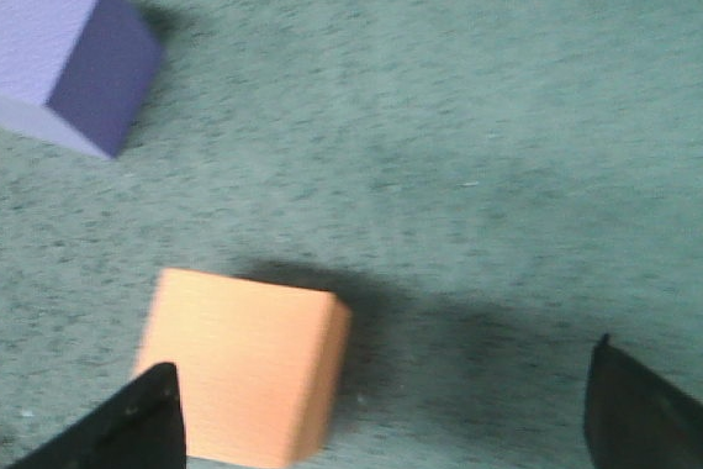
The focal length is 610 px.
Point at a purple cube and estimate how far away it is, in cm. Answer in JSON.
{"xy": [72, 56], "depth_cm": 23.6}
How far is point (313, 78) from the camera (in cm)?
29.5
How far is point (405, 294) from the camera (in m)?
0.27
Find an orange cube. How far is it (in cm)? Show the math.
Location: (255, 348)
Edges: (221, 461), (253, 281)
Size in pixels = √((253 - 221)² + (461 - 281)²) = 183 px
True size ≈ 5.9 cm
Depth = focal length × true size / size in pixels = 610 × 5.9 / 183 = 19.7 cm
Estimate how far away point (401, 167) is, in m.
0.28
